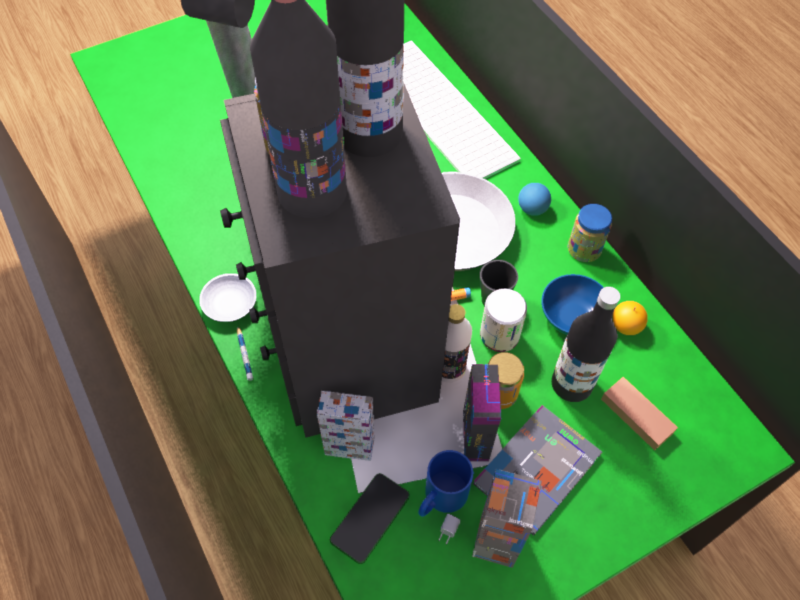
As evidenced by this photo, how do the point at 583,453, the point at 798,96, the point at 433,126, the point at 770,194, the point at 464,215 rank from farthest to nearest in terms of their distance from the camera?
the point at 798,96 > the point at 770,194 > the point at 433,126 > the point at 464,215 > the point at 583,453

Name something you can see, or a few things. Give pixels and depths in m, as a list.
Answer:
- pencil (244, 355): 1.488 m
- box (507, 518): 1.122 m

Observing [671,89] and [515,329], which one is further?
[671,89]

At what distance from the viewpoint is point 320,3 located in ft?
6.623

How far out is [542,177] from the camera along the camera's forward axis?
1729 millimetres

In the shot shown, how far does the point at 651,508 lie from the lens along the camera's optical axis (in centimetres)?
135.4

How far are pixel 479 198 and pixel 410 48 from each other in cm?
46.7

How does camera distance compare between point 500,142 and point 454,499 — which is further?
point 500,142

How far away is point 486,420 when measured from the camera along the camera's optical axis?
1243 millimetres

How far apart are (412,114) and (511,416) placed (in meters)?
0.600

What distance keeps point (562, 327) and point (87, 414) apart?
0.845 m

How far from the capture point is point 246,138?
1072 millimetres

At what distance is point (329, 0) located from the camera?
34.44 inches

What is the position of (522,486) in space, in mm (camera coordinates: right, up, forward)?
(173, -264, 1147)

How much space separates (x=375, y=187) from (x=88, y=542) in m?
1.374

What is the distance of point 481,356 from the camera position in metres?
1.502

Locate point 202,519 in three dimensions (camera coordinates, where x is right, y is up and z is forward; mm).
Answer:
(-482, -536, 1981)

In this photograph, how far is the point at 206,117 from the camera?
1813 mm
